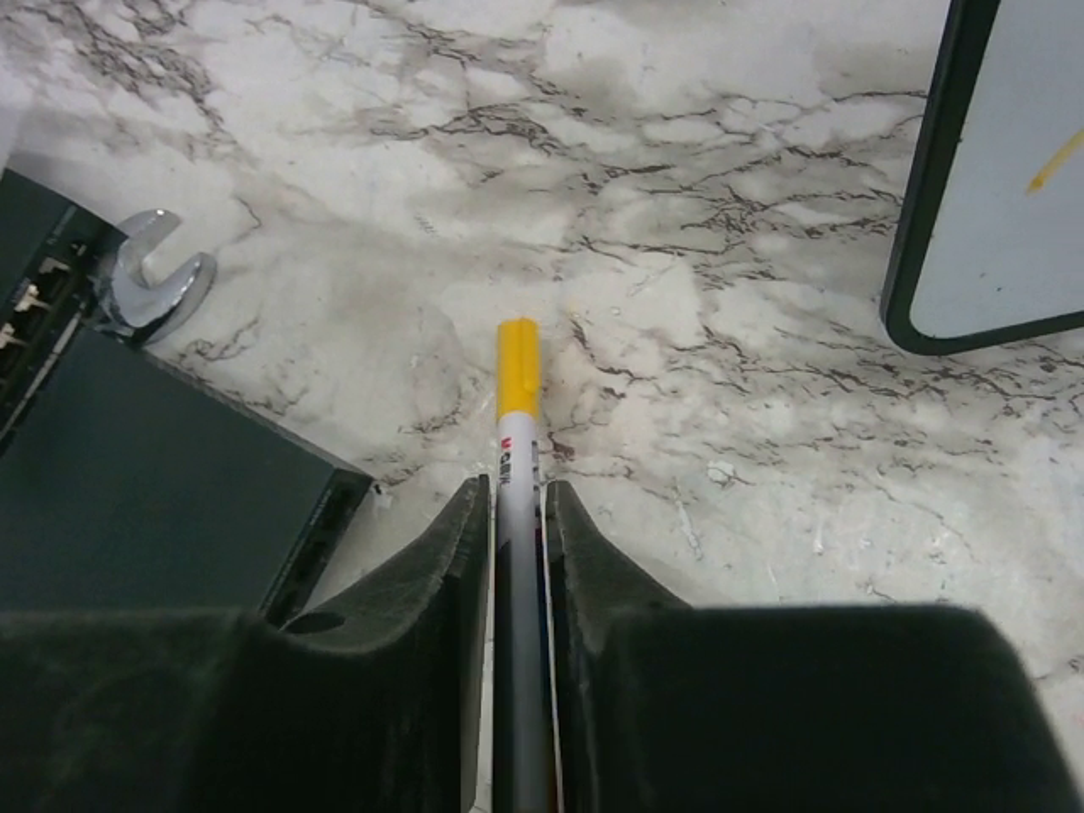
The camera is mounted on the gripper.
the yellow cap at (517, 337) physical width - 1.0 cm
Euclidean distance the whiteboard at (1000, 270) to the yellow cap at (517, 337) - 11.4 cm
